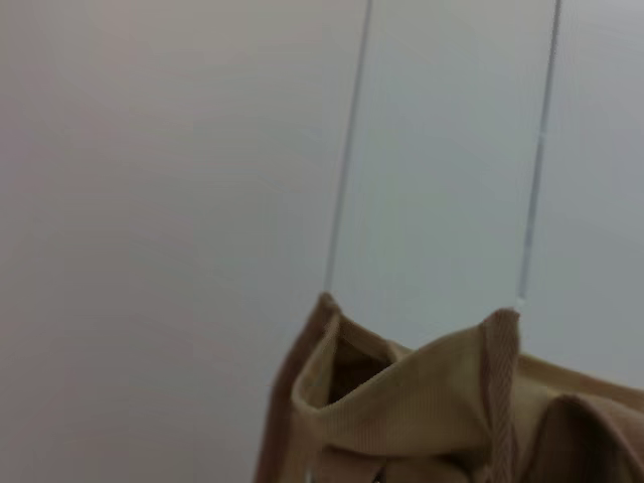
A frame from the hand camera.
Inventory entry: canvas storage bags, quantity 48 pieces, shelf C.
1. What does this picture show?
A brown and tan fabric item with folded edges is in front of a plain pale surface marked by thin dark lines.
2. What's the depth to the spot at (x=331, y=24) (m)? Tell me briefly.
0.493m, roughly.
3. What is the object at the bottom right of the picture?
It is a brown and tan fabric item with an open top edge, possibly a bag.
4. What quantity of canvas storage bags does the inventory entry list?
The entry lists 48 pieces.
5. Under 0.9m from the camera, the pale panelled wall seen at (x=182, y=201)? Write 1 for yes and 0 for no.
1
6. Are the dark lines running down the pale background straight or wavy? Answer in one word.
Straight
